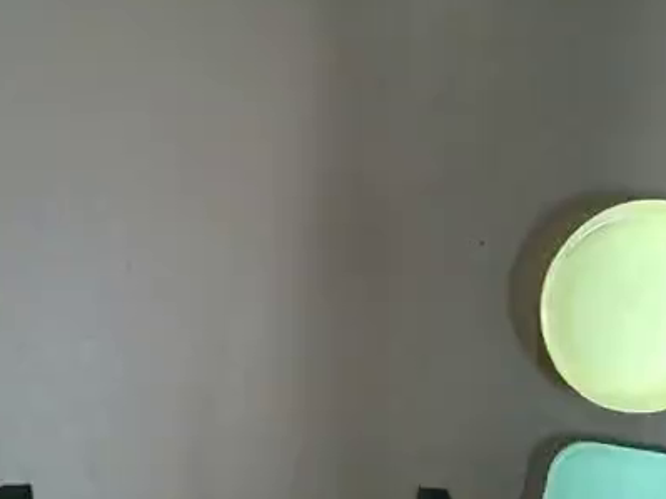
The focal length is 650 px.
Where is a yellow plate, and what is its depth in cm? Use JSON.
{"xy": [645, 311], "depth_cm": 56.7}
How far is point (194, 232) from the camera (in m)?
0.547
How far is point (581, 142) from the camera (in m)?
0.554
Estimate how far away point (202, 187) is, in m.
0.544
